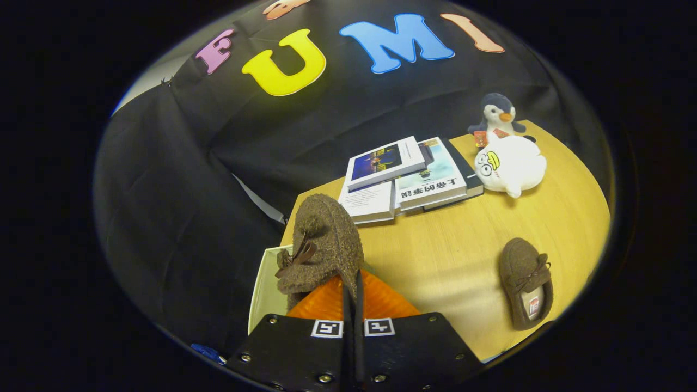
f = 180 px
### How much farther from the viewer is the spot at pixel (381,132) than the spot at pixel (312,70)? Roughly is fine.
19 cm.

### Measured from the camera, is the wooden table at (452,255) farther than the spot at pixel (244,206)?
No.

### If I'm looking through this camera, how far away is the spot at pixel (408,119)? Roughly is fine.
56 cm.

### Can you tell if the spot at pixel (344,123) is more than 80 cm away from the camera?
No.

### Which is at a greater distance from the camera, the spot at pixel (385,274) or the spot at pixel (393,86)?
The spot at pixel (393,86).

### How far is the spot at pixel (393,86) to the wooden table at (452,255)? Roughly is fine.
59 cm.

